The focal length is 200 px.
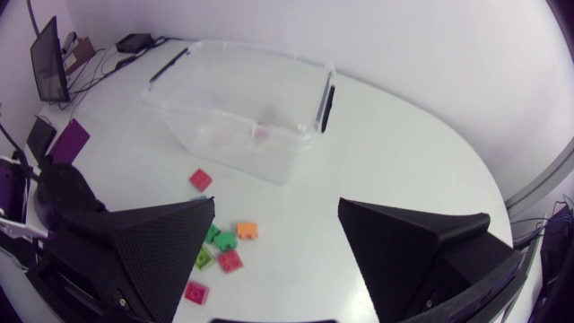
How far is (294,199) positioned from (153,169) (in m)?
0.311

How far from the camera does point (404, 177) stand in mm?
391

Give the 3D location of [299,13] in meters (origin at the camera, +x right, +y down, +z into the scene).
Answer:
(0.059, -0.402, 0.494)

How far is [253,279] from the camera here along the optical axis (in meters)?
0.282

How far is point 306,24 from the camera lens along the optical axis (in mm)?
518

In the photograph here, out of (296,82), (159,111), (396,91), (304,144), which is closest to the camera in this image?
(304,144)

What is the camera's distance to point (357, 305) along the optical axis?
0.252 m

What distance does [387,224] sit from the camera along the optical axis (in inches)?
2.41

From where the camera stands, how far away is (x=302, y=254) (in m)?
0.308

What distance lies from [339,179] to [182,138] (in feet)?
1.037

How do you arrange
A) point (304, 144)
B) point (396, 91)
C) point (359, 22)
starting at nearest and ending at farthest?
point (304, 144) → point (359, 22) → point (396, 91)

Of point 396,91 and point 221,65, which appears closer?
point 221,65

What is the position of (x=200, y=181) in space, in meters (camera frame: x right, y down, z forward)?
(-0.145, 0.056, 0.355)

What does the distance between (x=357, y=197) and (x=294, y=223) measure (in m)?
0.132

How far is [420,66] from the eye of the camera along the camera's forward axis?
1.457ft

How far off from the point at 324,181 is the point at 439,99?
47.8 cm

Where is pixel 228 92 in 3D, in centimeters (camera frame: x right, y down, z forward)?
(-11.2, -12.9, 43.0)

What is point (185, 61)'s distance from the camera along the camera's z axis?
33.5cm

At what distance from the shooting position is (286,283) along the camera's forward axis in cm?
28.0

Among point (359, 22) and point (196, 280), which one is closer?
point (196, 280)

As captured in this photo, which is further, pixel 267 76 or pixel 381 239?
pixel 267 76

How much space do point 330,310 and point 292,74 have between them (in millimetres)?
417

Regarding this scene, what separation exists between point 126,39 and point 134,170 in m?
0.890
